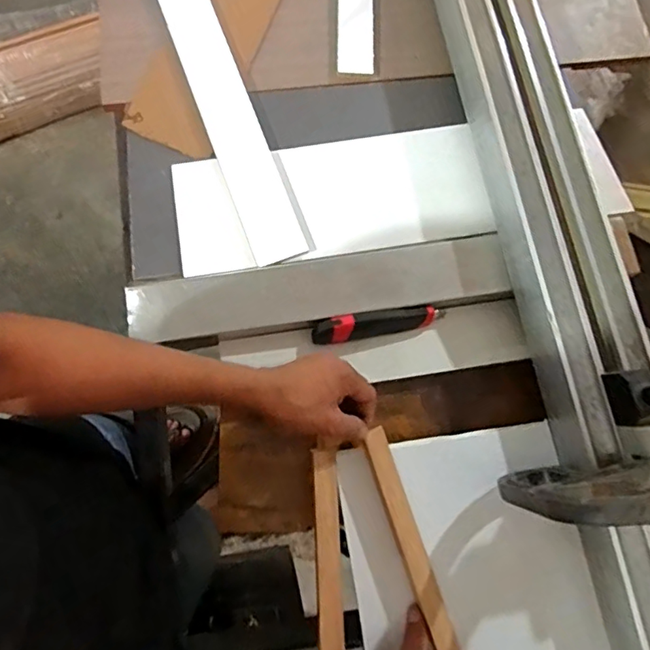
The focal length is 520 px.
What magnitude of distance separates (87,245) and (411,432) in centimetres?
118.0

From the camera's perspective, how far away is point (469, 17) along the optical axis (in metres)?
0.607

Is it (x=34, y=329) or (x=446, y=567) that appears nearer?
(x=34, y=329)

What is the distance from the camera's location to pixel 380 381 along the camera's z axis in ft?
2.008

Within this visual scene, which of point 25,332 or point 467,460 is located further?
point 467,460

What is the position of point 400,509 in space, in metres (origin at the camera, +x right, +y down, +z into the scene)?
(0.070, 0.177, 0.543)

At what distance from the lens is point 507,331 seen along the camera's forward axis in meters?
0.643

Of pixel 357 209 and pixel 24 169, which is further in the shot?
pixel 24 169

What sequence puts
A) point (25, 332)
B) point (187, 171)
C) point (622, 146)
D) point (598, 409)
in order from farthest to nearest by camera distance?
point (622, 146) > point (187, 171) > point (598, 409) > point (25, 332)

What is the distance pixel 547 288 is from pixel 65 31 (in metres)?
1.512

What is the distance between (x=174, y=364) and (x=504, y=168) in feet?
1.358

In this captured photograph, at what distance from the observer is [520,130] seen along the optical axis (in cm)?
57.8

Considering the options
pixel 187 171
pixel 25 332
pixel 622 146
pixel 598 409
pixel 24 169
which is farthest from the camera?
pixel 622 146

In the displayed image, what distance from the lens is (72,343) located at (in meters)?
0.377

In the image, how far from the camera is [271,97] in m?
0.647

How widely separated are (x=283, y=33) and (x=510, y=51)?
0.959 feet

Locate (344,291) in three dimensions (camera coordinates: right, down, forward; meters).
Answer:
(0.021, -0.040, 0.588)

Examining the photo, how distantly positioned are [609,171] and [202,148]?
507 millimetres

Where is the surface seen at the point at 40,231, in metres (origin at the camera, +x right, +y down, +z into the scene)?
(-0.815, -0.267, 1.383)

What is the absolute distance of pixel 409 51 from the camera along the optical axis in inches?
26.62

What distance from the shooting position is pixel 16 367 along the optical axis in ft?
1.152

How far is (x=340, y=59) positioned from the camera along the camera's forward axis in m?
0.655

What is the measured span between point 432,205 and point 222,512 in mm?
429
